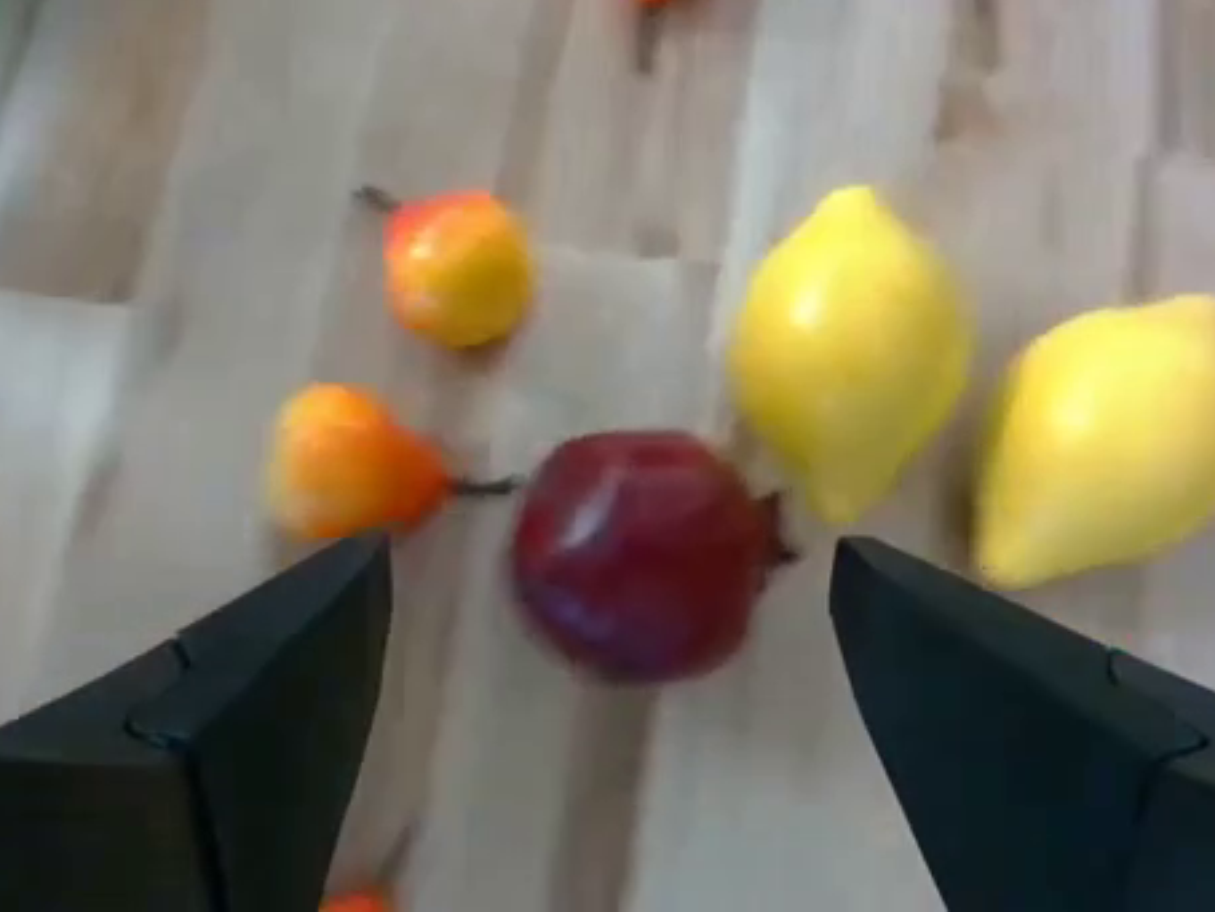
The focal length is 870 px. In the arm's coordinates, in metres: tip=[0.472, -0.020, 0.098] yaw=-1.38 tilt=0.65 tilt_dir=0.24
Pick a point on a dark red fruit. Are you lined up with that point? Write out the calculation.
Dark red fruit: pixel (646, 552)
Going straight down, the gripper lands at: (609, 611)
Gap right in the picture ~ 0.006 m
Gap up in the picture ~ 0.009 m
Picture right, in the arm's axes = (cos(yaw), sin(yaw)) = (cos(-1.38), sin(-1.38)) = (0.190, -0.982)
Picture up, in the arm's axes = (-sin(yaw), cos(yaw)) = (0.982, 0.190)
Move = gap right * picture right + gap up * picture up = 0.006 * (0.190, -0.982) + 0.009 * (0.982, 0.190) = (0.010, -0.004) m
Goal = tip + move = (0.472, -0.020) + (0.010, -0.004) = (0.482, -0.024) m
Distance to move = sqrt(0.010**2 + (-0.004)**2) = 0.011 m
Lined up (within 0.02 m)? 0.011 < 0.02, so yes
